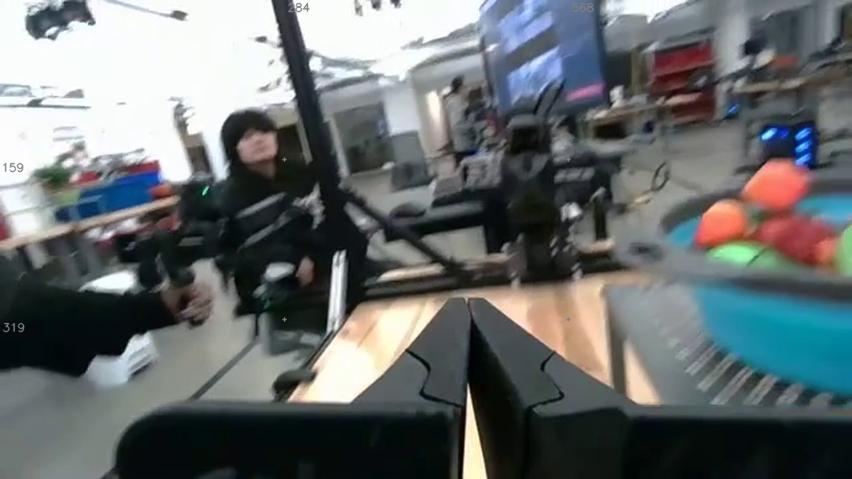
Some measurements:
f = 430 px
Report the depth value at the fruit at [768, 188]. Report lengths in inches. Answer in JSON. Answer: {"result_in": 10.5}
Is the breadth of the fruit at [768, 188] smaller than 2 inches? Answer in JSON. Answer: {"result": true}
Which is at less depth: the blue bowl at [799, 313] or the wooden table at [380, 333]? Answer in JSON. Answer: {"result": "blue bowl"}
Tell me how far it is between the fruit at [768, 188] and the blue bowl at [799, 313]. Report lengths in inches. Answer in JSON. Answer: {"result_in": 4.3}
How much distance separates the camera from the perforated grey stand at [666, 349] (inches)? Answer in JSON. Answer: {"result_in": 11.3}
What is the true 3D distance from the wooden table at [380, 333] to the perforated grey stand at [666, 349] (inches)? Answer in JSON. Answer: {"result_in": 19.5}
